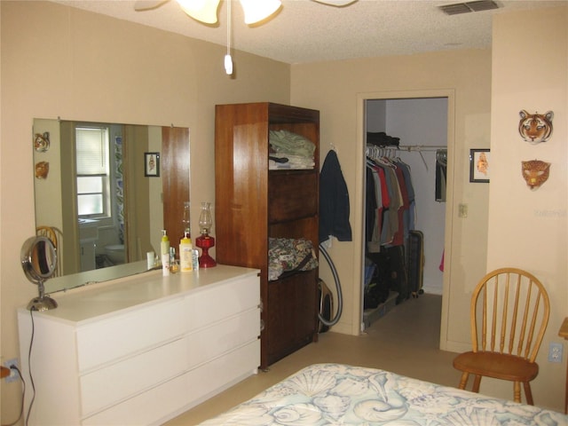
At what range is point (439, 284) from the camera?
6289 mm

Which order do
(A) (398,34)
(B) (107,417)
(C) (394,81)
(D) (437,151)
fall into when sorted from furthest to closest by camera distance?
1. (D) (437,151)
2. (C) (394,81)
3. (A) (398,34)
4. (B) (107,417)

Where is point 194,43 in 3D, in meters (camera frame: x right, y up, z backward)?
(-0.64, 1.21, -3.89)

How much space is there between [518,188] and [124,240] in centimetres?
244

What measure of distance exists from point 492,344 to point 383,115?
144 inches

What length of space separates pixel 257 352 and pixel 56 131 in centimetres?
202

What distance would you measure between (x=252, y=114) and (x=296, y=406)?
2.35 metres

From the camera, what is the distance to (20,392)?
2.88 meters

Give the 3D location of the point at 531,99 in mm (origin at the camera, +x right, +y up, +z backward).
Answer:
(1453, 665, -3201)

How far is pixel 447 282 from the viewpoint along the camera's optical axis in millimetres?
4473

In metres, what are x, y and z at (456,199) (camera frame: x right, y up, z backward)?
(1.39, 0.11, -4.40)

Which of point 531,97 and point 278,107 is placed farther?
point 278,107

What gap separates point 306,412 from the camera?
80.5 inches

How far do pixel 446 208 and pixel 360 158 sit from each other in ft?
2.79

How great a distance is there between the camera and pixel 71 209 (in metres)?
3.10

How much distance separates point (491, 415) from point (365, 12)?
225cm

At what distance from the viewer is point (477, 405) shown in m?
2.10

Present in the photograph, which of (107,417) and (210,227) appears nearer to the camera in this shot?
(107,417)

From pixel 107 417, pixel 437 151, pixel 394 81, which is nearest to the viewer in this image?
pixel 107 417

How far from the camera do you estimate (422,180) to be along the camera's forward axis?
248 inches

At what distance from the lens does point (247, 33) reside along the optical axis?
3697 mm

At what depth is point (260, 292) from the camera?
156 inches

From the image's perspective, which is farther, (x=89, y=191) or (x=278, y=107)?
(x=278, y=107)
